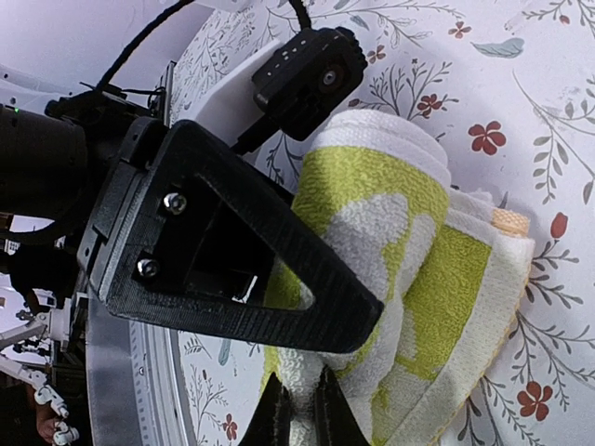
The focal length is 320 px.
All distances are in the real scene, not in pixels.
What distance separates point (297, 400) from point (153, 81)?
75.8cm

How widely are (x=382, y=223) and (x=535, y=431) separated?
0.095 meters

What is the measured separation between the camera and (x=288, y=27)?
0.855 feet

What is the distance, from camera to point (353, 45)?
0.409 feet

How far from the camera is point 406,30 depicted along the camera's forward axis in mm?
158

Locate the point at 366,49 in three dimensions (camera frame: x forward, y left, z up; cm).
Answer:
(17.9, -4.3, 10.9)

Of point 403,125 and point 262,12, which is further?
point 262,12

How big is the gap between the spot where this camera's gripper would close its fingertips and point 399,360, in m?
0.036

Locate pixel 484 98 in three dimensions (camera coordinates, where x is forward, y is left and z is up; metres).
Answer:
(0.118, -0.083, 0.054)

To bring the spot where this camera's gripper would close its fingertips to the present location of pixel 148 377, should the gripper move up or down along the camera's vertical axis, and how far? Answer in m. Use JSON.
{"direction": "down", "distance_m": 0.118}

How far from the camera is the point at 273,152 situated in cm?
22.0

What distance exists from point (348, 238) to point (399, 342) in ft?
0.160

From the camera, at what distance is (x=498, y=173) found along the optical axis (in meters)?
0.108

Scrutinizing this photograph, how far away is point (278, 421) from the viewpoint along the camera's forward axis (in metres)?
0.064

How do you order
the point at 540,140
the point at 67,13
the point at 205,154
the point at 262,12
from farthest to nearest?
1. the point at 67,13
2. the point at 262,12
3. the point at 540,140
4. the point at 205,154

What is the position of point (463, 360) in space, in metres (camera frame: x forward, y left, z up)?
(0.092, -0.057, -0.048)

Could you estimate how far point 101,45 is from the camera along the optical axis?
529 millimetres

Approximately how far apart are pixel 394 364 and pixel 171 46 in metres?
0.721

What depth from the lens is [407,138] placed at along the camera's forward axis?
8.8 cm

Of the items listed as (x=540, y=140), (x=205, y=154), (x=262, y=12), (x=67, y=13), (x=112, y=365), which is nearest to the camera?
(x=205, y=154)

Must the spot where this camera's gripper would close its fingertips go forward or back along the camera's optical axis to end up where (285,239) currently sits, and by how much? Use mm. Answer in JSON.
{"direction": "back", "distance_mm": 21}

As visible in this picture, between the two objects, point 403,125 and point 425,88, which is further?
point 425,88

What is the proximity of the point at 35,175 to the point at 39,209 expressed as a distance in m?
0.019

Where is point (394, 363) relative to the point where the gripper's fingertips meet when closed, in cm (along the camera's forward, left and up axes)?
(0.9, -3.3, 0.1)

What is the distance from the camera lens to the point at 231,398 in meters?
0.189

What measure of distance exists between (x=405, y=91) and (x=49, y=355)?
3384 mm
